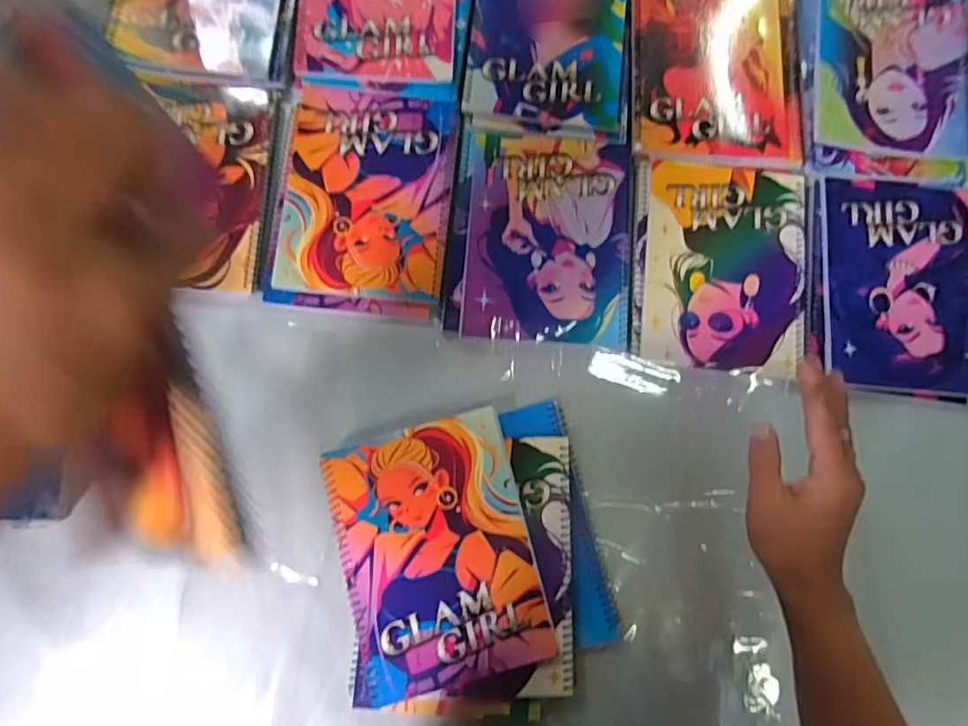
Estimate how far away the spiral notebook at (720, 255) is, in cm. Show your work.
Endpoints: (722, 166), (724, 371)
Physical span: about 18.7 cm
Span in the image = sqrt((724 - 722)^2 + (371 - 166)^2) = 205 px
Focal length: about 550 px
Distance from the camera = focal length * physical span / span in the image = 550 * 18.7 / 205 = 50.2 cm
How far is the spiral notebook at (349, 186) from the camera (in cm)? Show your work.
Endpoints: (378, 91), (351, 310)
Physical span: about 20.0 cm
Span in the image = sqrt((378 - 351)^2 + (310 - 91)^2) = 221 px
Distance from the camera = focal length * physical span / span in the image = 550 * 20.0 / 221 = 49.8 cm
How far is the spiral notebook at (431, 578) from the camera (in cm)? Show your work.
Endpoints: (471, 409), (469, 714)
Physical span: about 23.9 cm
Span in the image = sqrt((471 - 469)^2 + (714 - 409)^2) = 305 px
Distance from the camera = focal length * physical span / span in the image = 550 * 23.9 / 305 = 43.1 cm
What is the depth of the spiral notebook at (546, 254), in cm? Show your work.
Endpoints: (541, 136), (541, 342)
Physical span: about 18.7 cm
Span in the image = 342 - 136 = 206 px
Distance from the camera = focal length * physical span / span in the image = 550 * 18.7 / 206 = 49.9 cm
